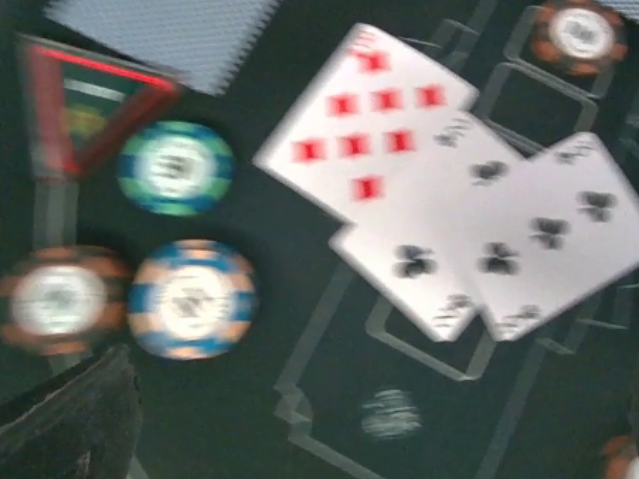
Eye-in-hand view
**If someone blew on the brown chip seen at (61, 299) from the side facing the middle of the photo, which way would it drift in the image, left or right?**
Left

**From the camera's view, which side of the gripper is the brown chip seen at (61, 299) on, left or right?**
Left

